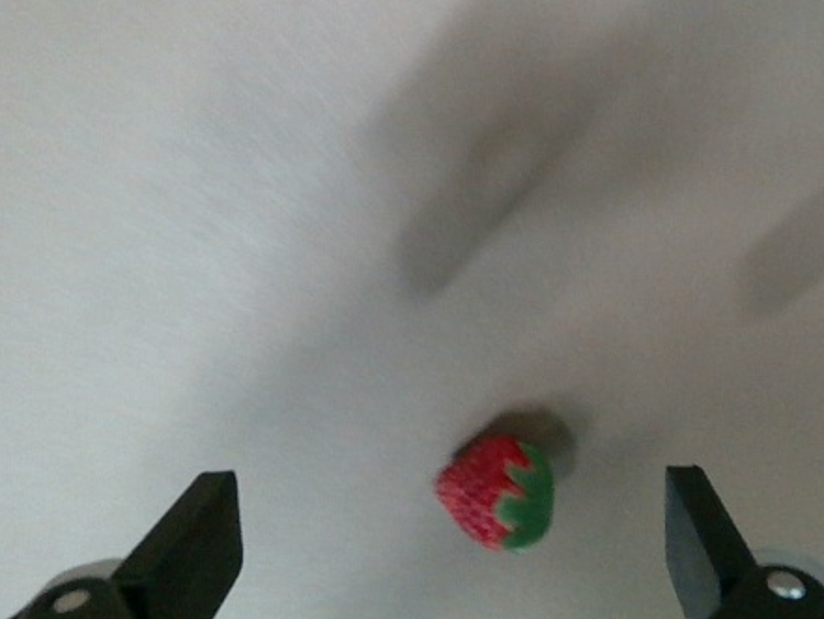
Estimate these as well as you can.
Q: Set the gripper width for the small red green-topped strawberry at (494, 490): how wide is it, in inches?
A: 1.3 in
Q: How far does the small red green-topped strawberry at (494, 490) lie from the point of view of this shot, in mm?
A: 199 mm
